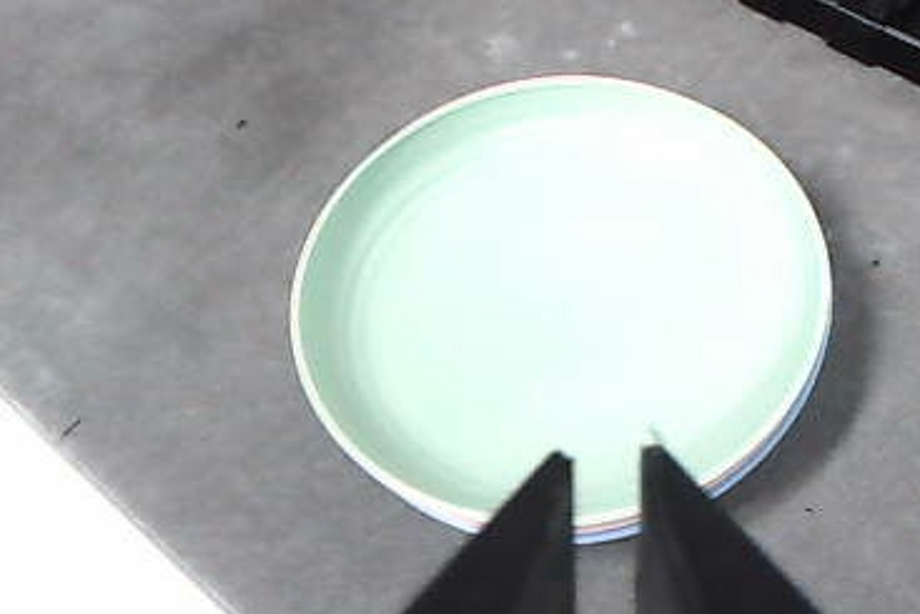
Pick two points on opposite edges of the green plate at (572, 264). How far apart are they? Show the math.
True size ≈ 20.1 cm
Edges: (296, 278), (824, 333)
Apparent size = √((824 - 296)² + (333 - 278)²) = 531 px
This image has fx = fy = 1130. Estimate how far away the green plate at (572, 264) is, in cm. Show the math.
Depth = focal length × true size / apparent size = 1130 × 20.1 / 531 = 42.8 cm
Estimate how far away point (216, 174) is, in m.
0.524
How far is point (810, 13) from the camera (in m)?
0.517
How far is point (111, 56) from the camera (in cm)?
57.5
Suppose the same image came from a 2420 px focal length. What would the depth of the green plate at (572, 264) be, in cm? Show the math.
Depth = focal length × true size / apparent size = 2420 × 20.1 / 531 = 91.6 cm
